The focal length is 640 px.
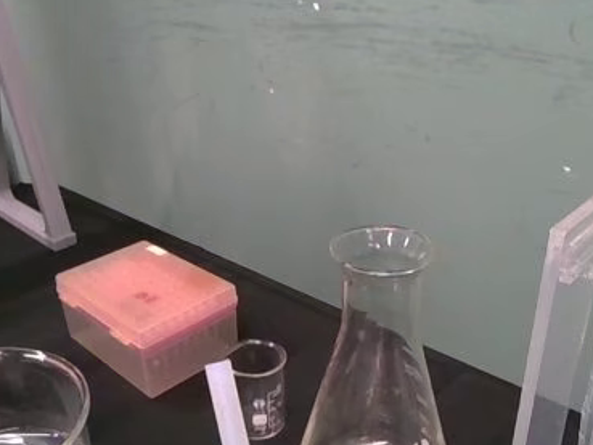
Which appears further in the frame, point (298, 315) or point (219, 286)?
point (298, 315)

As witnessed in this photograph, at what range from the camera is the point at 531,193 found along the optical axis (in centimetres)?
66.4

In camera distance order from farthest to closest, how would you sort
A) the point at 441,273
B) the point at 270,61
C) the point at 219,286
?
the point at 270,61
the point at 441,273
the point at 219,286

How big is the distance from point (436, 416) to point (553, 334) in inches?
4.19

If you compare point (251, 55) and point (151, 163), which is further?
point (151, 163)

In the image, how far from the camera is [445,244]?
75.8cm

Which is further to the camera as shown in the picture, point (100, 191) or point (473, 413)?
point (100, 191)

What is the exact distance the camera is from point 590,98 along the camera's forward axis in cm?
59.5

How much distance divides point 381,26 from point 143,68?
19.77 inches

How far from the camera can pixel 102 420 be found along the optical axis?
1.320 ft

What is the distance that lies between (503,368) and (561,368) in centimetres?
55.3

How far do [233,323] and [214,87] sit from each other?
1.911 ft

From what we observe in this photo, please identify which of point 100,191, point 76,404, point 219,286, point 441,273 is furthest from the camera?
point 100,191

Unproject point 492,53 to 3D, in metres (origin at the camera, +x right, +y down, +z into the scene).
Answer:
(0.192, -0.166, 0.645)

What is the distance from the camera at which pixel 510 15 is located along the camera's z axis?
62.2cm

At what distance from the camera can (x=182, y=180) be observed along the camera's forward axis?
1.105 meters

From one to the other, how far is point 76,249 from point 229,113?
1.299 feet

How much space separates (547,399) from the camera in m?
0.234

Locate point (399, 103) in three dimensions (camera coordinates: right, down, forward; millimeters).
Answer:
(116, -135, 741)

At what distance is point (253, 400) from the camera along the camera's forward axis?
1.211 ft

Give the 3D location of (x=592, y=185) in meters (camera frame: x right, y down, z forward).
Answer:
(0.279, -0.034, 0.618)

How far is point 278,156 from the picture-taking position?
2.994ft

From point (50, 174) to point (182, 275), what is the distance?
9.60 inches
